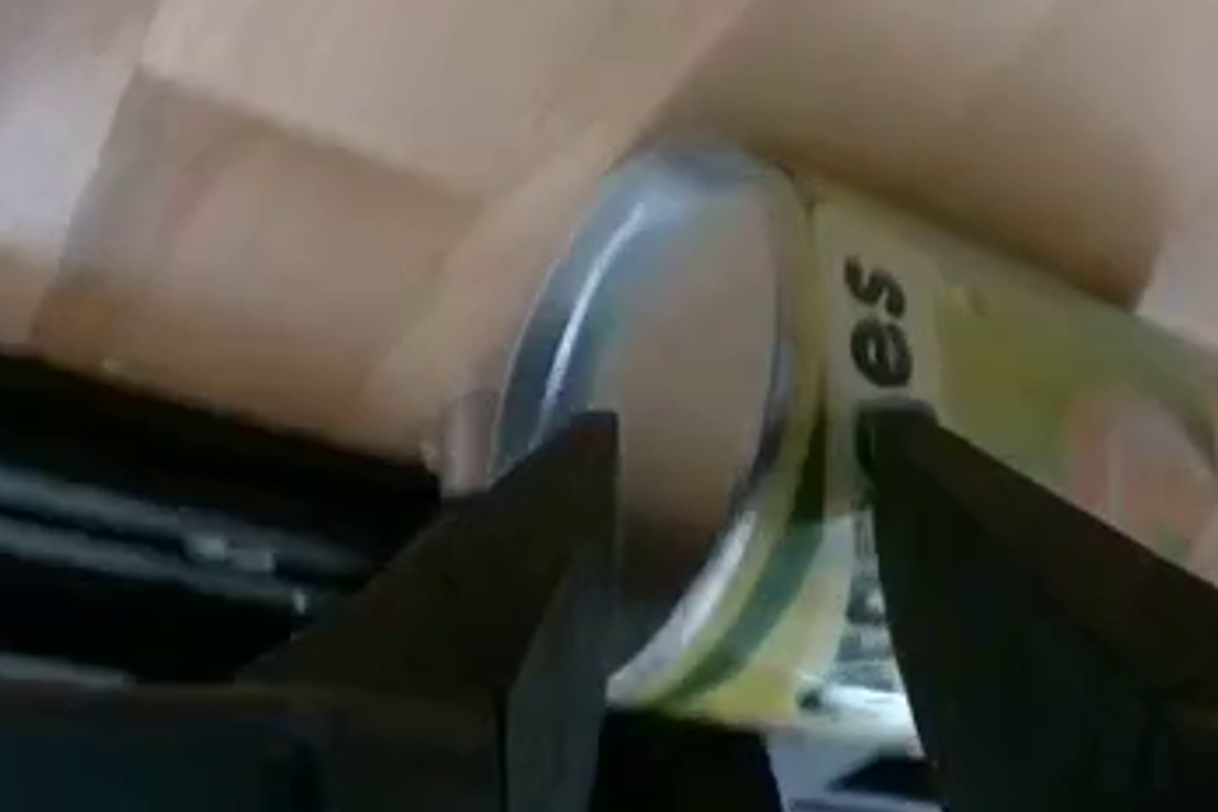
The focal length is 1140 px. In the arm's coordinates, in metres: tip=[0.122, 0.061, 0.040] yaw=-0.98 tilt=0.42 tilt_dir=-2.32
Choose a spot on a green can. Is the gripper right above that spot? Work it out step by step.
Green can: at (754, 302)
Going straight down, the gripper lands at: (738, 444)
Offset right in the image ≈ 0.006 m
Offset up in the image ≈ -0.002 m
Image right, in the arm's axes = (cos(yaw), sin(yaw)) = (cos(-0.98), sin(-0.98)) = (0.557, -0.830)
Image up, in the arm's axes = (-sin(yaw), cos(yaw)) = (0.830, 0.557)
Move = offset right × image right + offset up × image up = 0.006 × (0.557, -0.830) + (-0.002) × (0.830, 0.557) = (0.002, -0.006) m
New position = tip + move = (0.122, 0.061) + (0.002, -0.006) = (0.124, 0.055) m
Length of the move = √(0.002² + (-0.006)²) = 0.006 m
Lined up (within 0.02 m)? 0.006 < 0.02, so yes
